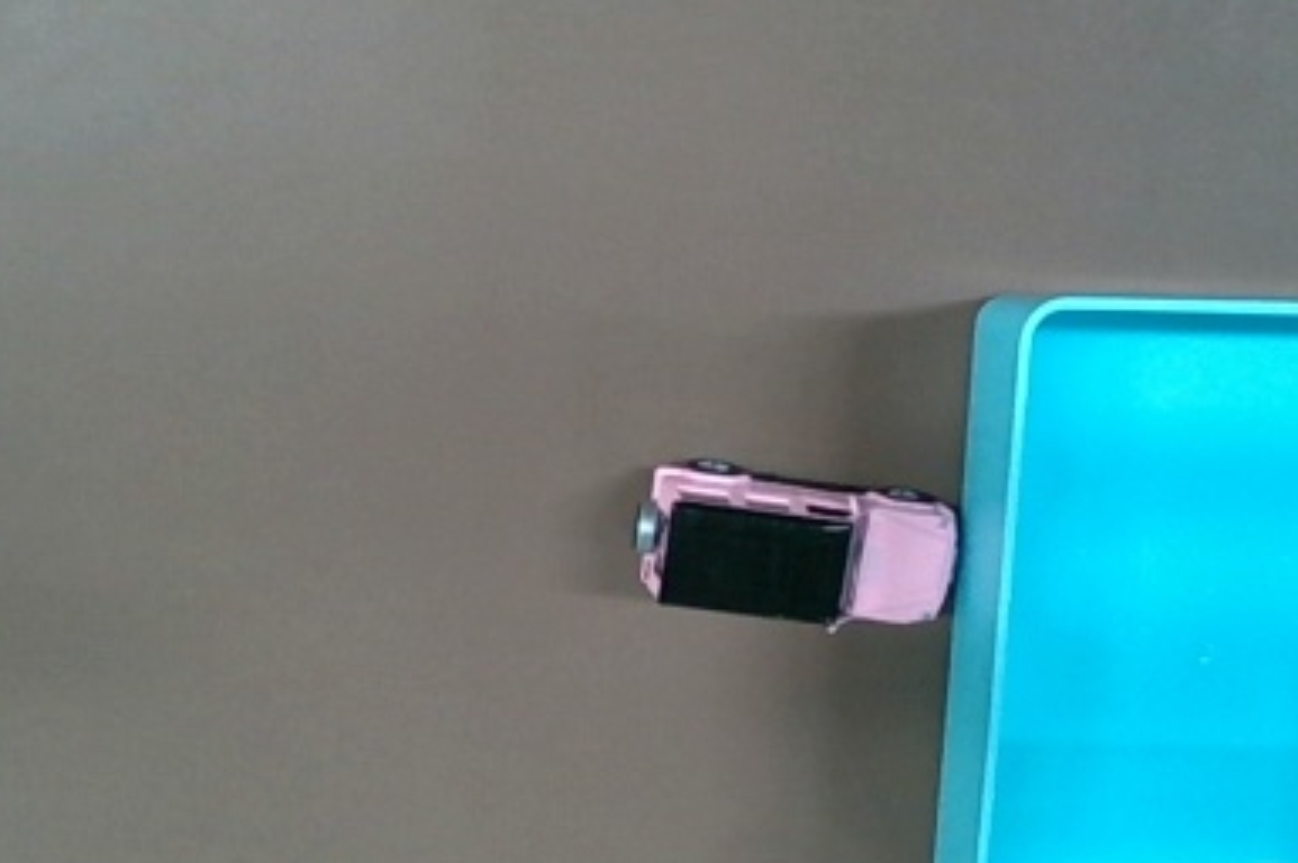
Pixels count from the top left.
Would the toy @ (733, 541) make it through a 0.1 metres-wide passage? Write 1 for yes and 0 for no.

1

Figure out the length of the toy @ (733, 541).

0.128 metres

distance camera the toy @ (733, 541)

0.505 metres

